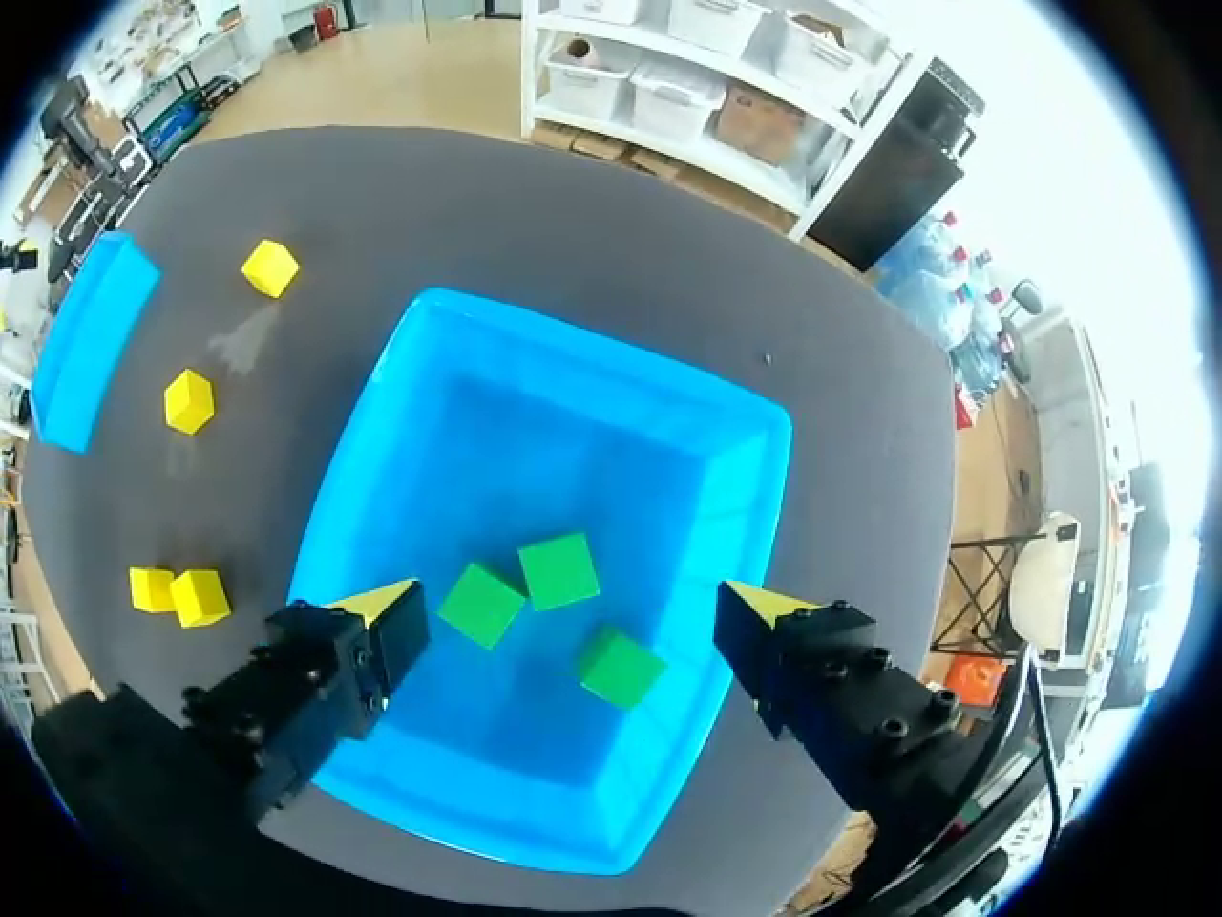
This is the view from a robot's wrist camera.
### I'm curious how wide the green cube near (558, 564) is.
1.2 inches

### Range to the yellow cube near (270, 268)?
7.8 inches

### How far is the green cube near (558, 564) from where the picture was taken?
6.5 inches

